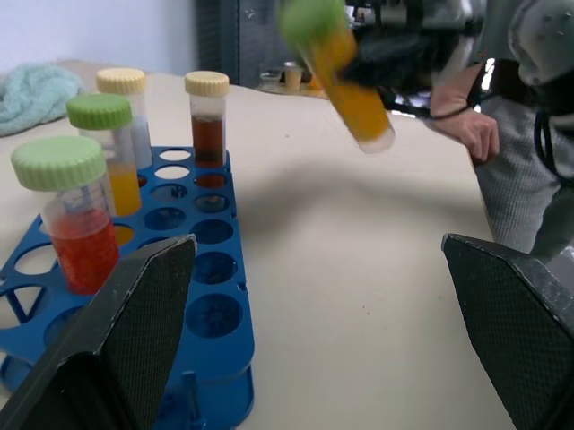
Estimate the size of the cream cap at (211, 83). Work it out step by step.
Real size ≈ 3.4 cm
Edges: (184, 82), (229, 85)
Size in the image = sqrt((229 - 184)^2 + (85 - 82)^2) = 45 px
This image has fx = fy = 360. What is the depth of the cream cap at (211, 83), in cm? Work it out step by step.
Depth = focal length * real size / size in the image = 360 * 3.4 / 45 = 27.2 cm
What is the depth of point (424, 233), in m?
0.327
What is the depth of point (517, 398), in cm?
6.9
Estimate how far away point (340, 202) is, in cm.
35.8
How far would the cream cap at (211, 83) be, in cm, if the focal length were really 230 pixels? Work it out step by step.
Depth = focal length * real size / size in the image = 230 * 3.4 / 45 = 17.4 cm
